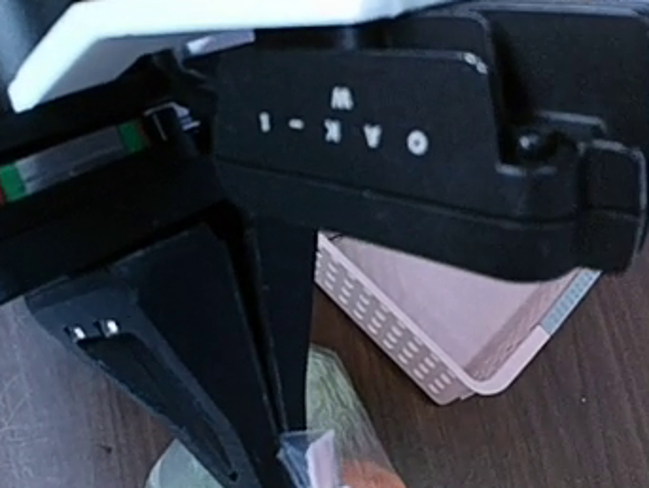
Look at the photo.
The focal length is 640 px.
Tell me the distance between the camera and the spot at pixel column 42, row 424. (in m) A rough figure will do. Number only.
0.40
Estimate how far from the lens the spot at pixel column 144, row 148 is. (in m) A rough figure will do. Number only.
0.11
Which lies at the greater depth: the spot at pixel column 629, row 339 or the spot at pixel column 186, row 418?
spot at pixel column 629, row 339
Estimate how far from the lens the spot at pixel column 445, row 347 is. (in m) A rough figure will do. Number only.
0.47
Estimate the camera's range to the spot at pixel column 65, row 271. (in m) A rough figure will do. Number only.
0.09
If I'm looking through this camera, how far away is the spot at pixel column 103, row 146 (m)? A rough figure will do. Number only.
0.10
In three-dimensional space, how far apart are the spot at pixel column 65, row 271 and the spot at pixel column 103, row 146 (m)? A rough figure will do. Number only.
0.02
